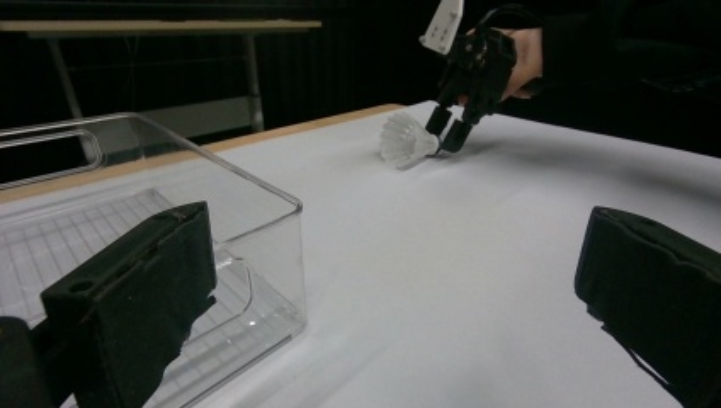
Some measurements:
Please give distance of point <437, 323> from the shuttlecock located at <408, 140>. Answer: My estimate is 267mm.
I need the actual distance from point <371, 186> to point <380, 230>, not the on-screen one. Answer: Close to 88mm.
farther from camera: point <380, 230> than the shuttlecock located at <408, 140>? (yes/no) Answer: No.
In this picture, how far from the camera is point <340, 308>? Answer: Estimated at 226mm.
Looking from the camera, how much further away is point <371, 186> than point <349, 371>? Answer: Something like 200mm.
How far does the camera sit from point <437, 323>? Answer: It's about 217mm away.
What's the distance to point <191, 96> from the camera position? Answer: That's 1892mm.
